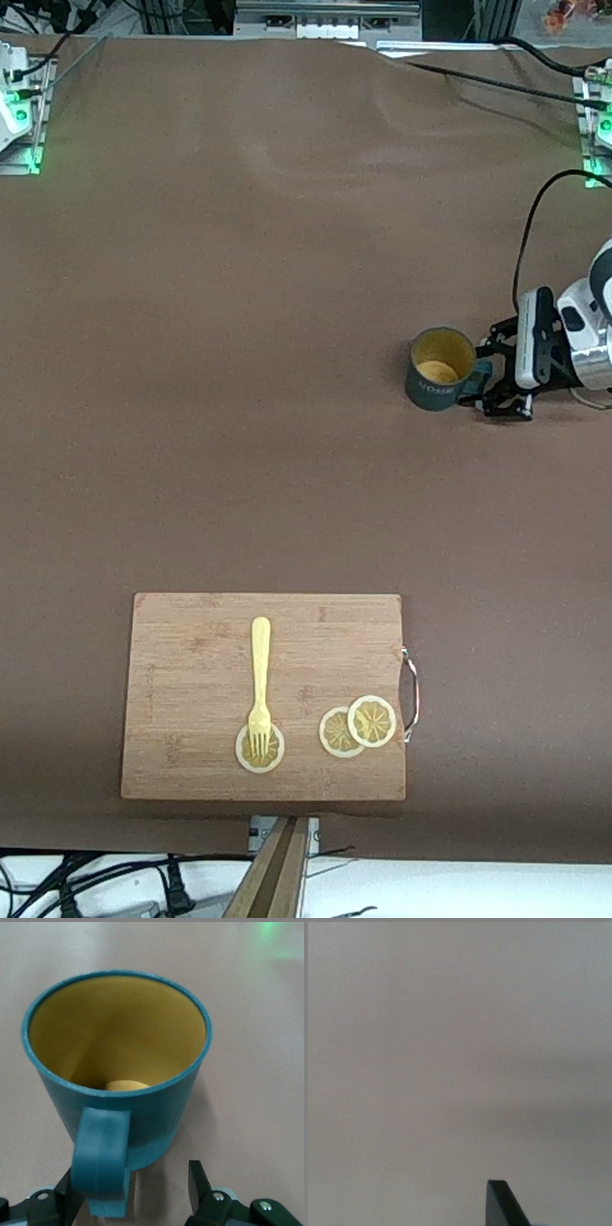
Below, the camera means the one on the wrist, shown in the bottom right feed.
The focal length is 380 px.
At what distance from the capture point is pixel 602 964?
0.551 metres

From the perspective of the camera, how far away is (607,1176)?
64.5 centimetres

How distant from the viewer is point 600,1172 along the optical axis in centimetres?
64.2

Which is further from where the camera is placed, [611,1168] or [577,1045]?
[611,1168]

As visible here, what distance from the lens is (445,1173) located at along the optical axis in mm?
621

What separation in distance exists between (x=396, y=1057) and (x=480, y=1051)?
4.87 inches

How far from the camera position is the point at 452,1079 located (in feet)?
1.897

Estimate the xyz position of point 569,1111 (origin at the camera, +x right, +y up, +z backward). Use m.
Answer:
(0.162, -0.055, -0.609)

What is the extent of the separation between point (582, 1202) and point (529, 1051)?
0.266 meters

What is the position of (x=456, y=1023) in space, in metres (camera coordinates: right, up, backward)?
(-0.007, 0.073, -0.555)

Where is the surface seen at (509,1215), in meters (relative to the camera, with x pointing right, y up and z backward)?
(0.015, -0.044, -0.126)

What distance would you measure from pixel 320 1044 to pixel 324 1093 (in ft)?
0.254

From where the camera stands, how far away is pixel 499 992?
1.798ft

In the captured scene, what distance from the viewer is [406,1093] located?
0.578 meters

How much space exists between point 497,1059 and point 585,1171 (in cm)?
23.1

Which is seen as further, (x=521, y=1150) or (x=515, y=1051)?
(x=521, y=1150)

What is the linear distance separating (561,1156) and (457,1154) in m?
0.162

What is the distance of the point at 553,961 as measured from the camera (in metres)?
0.543

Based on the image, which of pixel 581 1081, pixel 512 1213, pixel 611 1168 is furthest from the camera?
pixel 611 1168

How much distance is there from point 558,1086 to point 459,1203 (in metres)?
0.245

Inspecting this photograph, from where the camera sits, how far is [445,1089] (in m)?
0.582

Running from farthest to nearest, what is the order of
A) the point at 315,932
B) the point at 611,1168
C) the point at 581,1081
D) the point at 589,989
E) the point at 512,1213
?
the point at 611,1168 → the point at 581,1081 → the point at 589,989 → the point at 315,932 → the point at 512,1213

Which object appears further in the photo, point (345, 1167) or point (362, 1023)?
point (345, 1167)
